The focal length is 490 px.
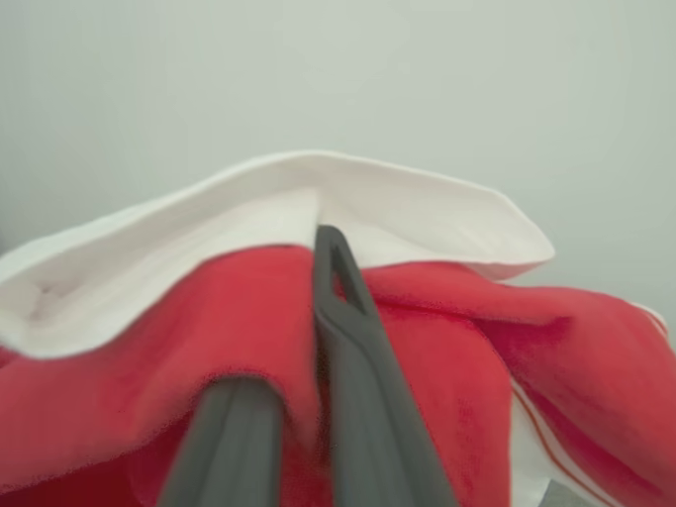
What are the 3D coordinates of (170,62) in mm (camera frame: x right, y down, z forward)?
(-196, -226, 553)

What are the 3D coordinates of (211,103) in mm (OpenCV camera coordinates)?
(-151, -180, 571)

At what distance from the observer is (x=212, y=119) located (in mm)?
581

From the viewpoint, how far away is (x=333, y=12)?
50.2 cm

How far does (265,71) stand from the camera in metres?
0.548

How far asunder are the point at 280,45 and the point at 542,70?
0.901ft

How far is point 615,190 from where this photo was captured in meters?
0.555

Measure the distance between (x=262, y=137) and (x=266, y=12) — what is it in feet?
0.470

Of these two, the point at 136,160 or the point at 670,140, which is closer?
the point at 670,140

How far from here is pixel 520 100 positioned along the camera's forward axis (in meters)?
0.537

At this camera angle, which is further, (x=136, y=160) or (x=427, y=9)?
(x=136, y=160)

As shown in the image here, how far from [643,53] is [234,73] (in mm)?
415

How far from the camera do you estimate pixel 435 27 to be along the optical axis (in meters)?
0.495

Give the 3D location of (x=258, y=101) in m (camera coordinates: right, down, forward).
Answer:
(-0.092, -0.179, 0.565)

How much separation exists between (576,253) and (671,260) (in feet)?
0.302

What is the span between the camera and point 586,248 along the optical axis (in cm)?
59.4

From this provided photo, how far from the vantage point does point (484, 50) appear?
0.508m

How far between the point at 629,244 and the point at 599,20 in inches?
9.60

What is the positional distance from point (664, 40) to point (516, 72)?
12.8cm

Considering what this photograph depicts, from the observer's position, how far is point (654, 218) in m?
0.555
